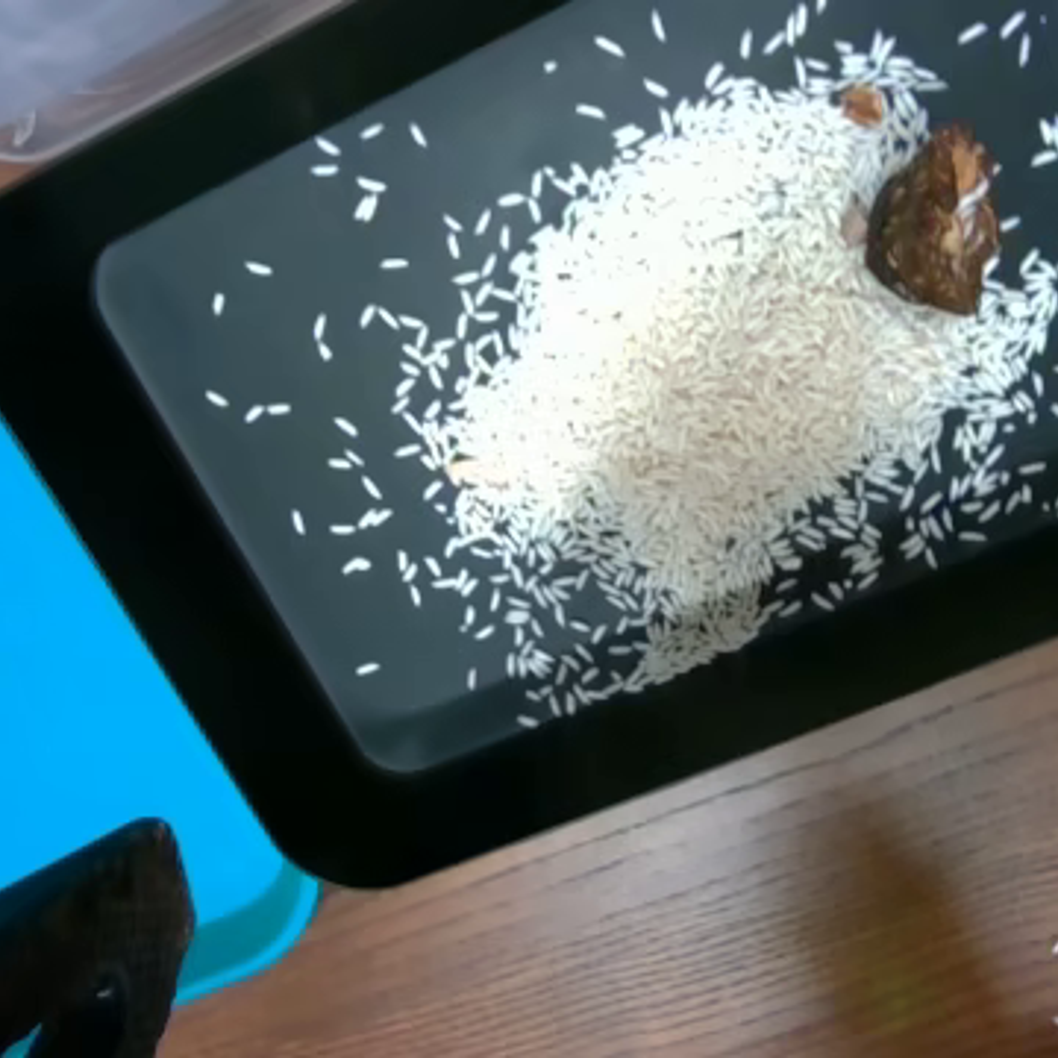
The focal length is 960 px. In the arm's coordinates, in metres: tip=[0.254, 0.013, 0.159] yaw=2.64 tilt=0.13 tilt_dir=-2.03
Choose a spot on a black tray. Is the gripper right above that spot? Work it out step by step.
Black tray: at (368, 821)
Going straight down, the gripper lands at: (645, 475)
Offset right in the image ≈ -0.077 m
Offset up in the image ≈ -0.097 m
Image right, in the arm's axes = (cos(yaw), sin(yaw)) = (cos(2.64), sin(2.64)) = (-0.877, 0.481)
Image up, in the arm's axes = (-sin(yaw), cos(yaw)) = (-0.481, -0.877)
Move = offset right × image right + offset up × image up = -0.077 × (-0.877, 0.481) + (-0.097) × (-0.481, -0.877) = (0.114, 0.048) m
Target = tip + move = (0.254, 0.013) + (0.114, 0.048) = (0.368, 0.061) m
Length of the move = √(0.114² + 0.048²) = 0.124 m
Lined up (within 0.02 m)? 0.124 ≥ 0.02, so no
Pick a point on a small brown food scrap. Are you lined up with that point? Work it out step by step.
Small brown food scrap: at (930, 218)
Going straight down, the gripper lands at: (645, 475)
Offset right in the image ≈ 0.061 m
Offset up in the image ≈ 0.064 m
Image right, in the arm's axes = (cos(yaw), sin(yaw)) = (cos(2.64), sin(2.64)) = (-0.877, 0.481)
Image up, in the arm's axes = (-sin(yaw), cos(yaw)) = (-0.481, -0.877)
Move = offset right × image right + offset up × image up = 0.061 × (-0.877, 0.481) + 0.064 × (-0.481, -0.877) = (-0.084, -0.027) m
Target = tip + move = (0.254, 0.013) + (-0.084, -0.027) = (0.170, -0.014) m
Length of the move = √((-0.084)² + (-0.027)²) = 0.088 m
Lined up (within 0.02 m)? 0.088 ≥ 0.02, so no
